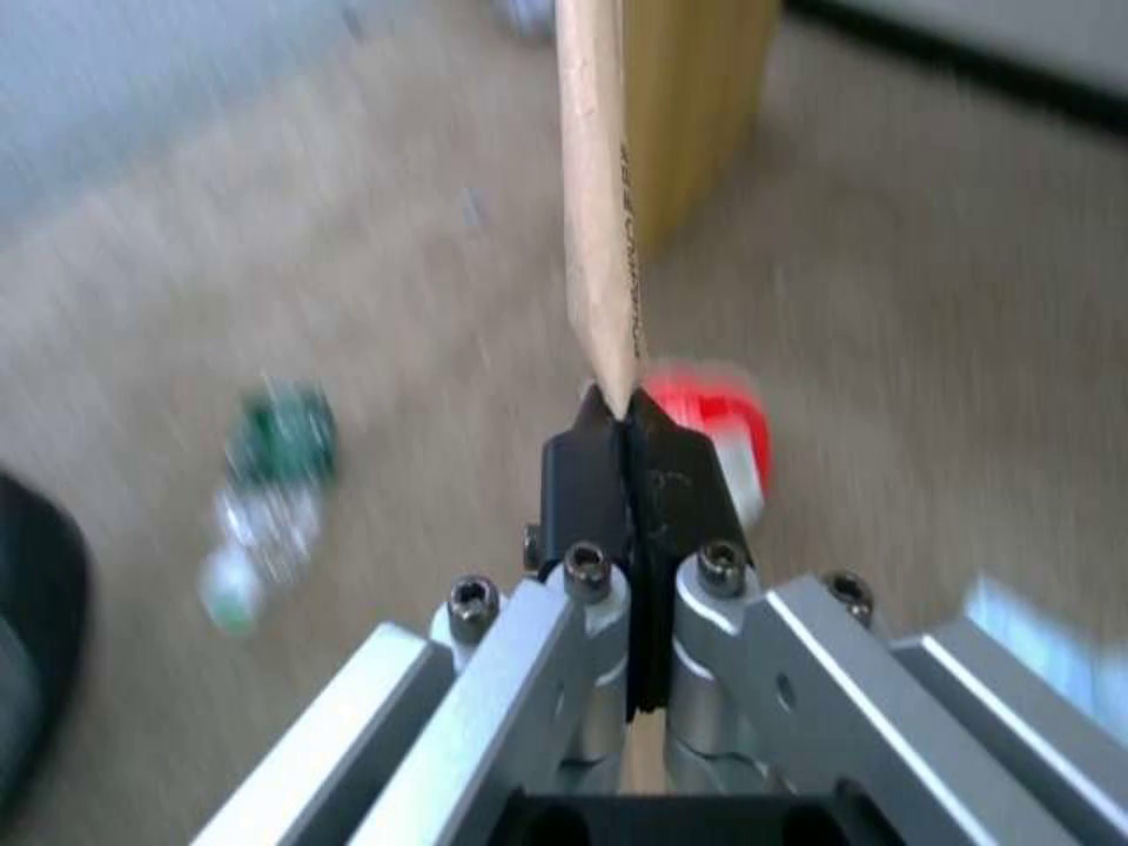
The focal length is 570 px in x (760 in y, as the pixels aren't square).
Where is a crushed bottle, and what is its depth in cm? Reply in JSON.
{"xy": [283, 438], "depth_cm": 45.0}
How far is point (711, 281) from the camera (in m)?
0.600
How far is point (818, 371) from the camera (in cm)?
53.7
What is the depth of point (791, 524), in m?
0.454
